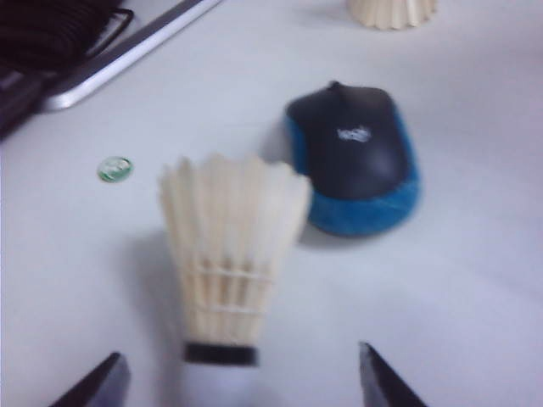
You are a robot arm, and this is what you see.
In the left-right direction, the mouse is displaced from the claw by 1.5 inches to the right.
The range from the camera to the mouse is 6.4 inches.
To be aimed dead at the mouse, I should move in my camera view up.
